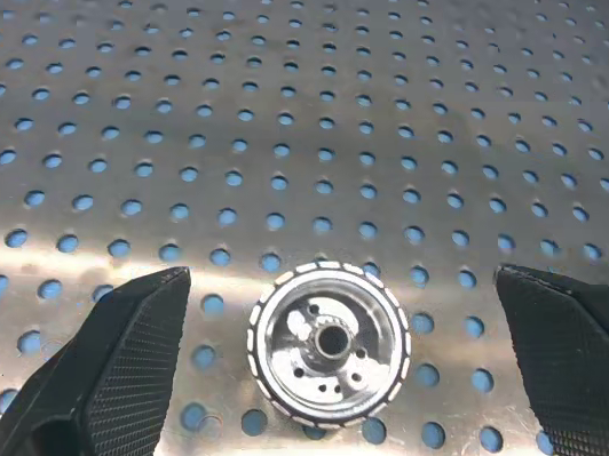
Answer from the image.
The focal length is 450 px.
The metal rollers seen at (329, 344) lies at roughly 11.0 cm from the camera.
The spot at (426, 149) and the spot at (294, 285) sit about 9.3 cm from each other.
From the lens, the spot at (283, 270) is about 14.6 cm away.
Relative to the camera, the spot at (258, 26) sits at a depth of 20.7 cm.
